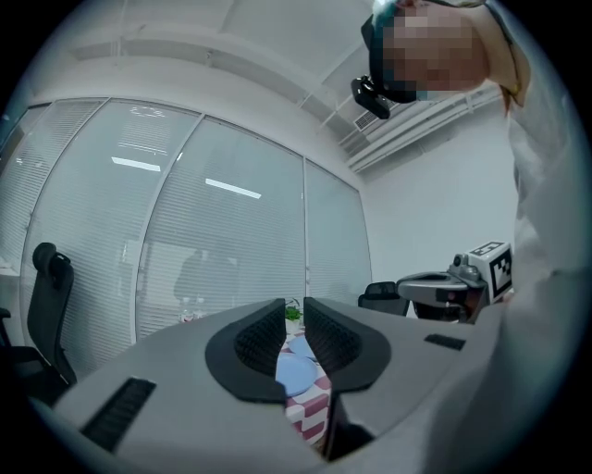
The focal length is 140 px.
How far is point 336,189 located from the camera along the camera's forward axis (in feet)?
5.44

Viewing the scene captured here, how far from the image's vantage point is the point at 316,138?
1.75m

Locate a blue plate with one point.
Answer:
(297,371)

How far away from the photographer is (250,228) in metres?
0.92

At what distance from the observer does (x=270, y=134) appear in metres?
1.25

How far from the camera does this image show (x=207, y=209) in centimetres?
78.3

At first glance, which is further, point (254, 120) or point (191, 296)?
point (254, 120)

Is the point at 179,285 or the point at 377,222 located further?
the point at 377,222

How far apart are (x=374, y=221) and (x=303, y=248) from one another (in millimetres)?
1351

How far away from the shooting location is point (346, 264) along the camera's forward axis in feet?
4.61

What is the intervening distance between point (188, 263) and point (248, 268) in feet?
1.17

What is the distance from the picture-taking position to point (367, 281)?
5.170ft

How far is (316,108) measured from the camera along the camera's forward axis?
1766 millimetres

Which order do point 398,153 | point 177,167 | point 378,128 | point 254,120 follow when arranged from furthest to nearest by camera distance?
point 398,153 → point 378,128 → point 254,120 → point 177,167

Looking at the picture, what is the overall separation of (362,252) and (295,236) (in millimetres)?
1017

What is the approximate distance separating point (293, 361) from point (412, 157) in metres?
2.69

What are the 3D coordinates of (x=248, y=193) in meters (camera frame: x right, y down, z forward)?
(-0.330, -0.288, 0.966)

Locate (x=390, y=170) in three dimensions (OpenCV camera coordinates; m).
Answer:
(1.545, -1.000, 1.851)
